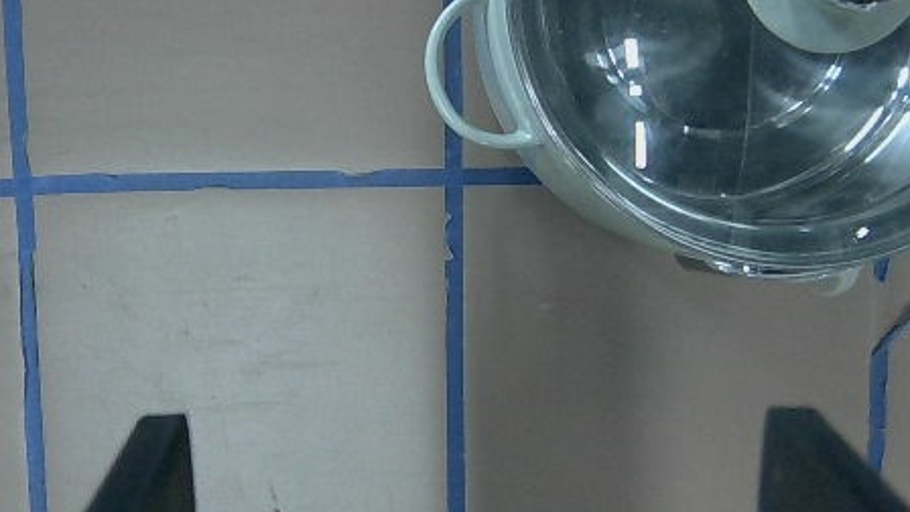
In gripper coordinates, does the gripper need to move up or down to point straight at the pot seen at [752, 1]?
Shift up.

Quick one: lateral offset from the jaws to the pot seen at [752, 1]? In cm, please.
Best guess: 11.2 cm right.

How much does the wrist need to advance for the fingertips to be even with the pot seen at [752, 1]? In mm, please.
215 mm more.

